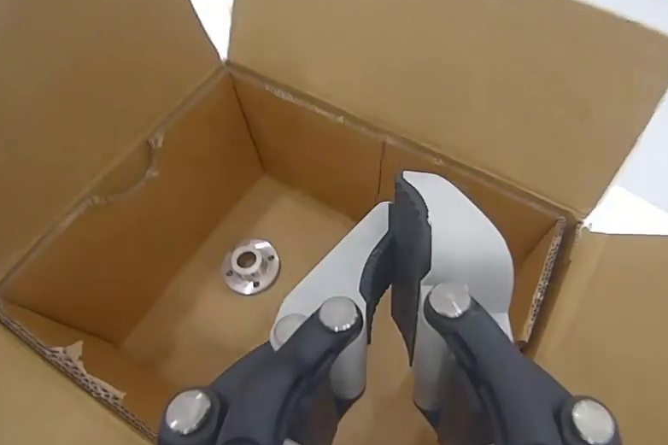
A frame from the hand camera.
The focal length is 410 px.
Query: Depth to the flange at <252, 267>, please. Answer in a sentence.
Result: Looking through the camera, the flange at <252, 267> is about 39.0 cm away.
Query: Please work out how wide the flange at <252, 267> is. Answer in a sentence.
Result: From the image, the width of the flange at <252, 267> is estimated at 5.6 cm.
